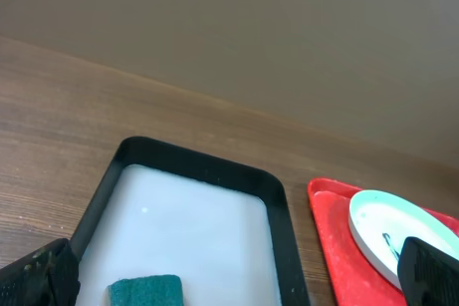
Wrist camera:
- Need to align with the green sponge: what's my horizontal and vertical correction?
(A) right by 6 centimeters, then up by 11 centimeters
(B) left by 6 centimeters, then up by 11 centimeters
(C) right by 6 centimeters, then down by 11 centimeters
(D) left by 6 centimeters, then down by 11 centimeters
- D
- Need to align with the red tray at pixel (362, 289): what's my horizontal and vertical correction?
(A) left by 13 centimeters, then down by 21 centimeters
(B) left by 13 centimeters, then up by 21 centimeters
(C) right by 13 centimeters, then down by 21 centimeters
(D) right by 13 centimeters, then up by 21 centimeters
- C
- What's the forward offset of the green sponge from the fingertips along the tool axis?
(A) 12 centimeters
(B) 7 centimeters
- B
